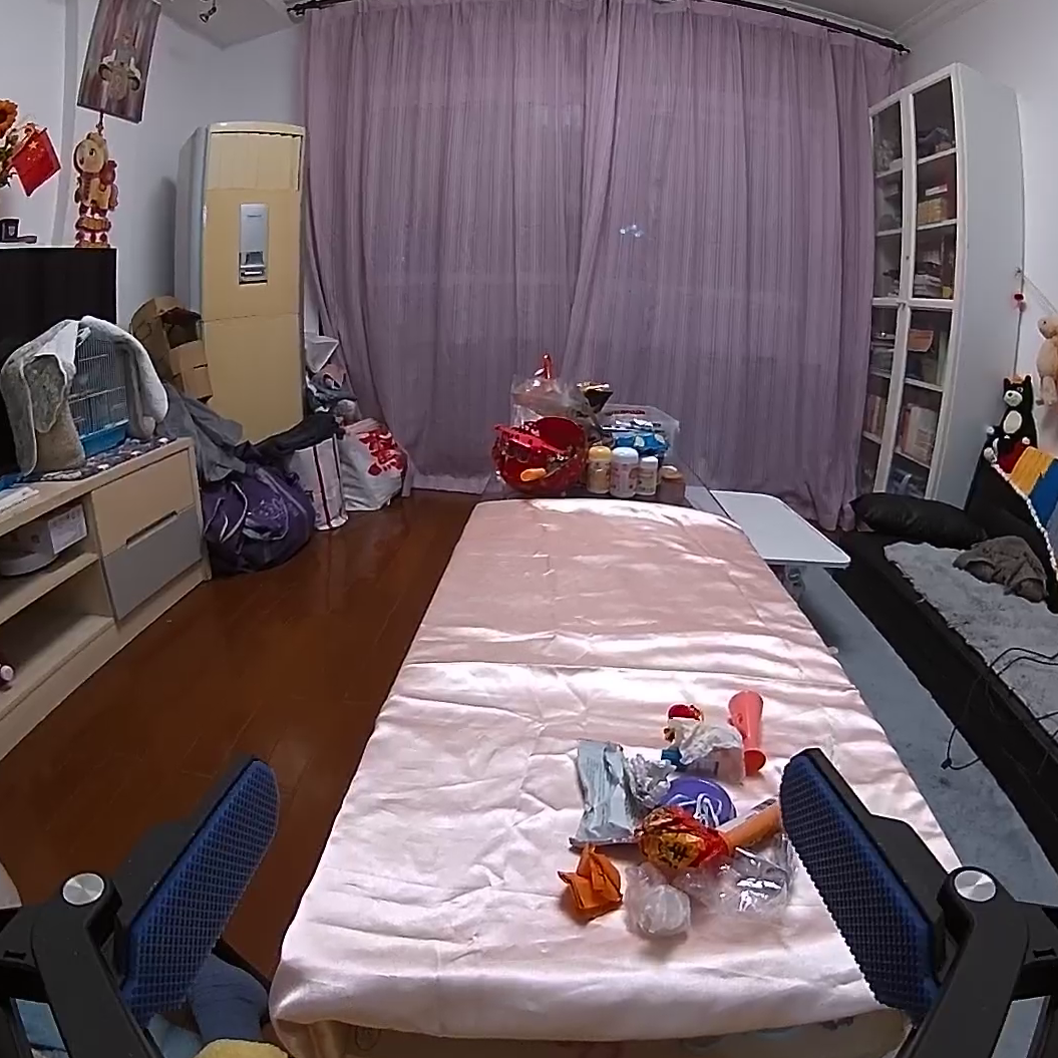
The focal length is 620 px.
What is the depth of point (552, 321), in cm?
242.8
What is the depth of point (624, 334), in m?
2.409
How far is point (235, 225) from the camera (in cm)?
183.8
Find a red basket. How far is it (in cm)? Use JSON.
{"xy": [552, 442], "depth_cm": 141.7}
